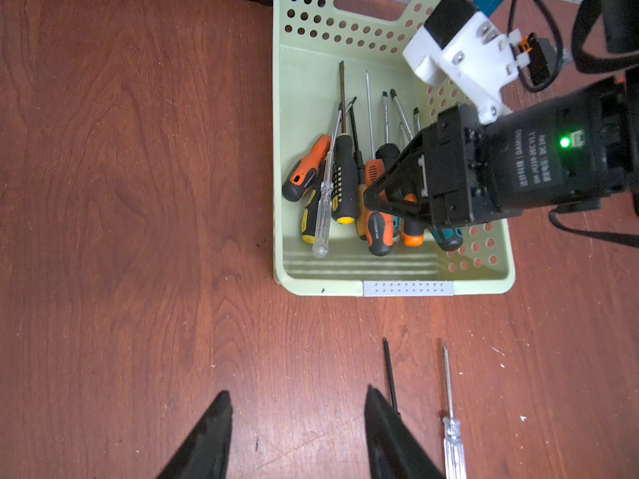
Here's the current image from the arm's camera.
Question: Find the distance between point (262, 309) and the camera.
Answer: 25.8 cm from the camera.

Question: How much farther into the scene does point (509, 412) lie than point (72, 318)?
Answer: Something like 10.1 cm.

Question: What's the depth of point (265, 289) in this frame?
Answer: About 26.2 cm.

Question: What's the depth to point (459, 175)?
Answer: It's roughly 16.9 cm from the lens.

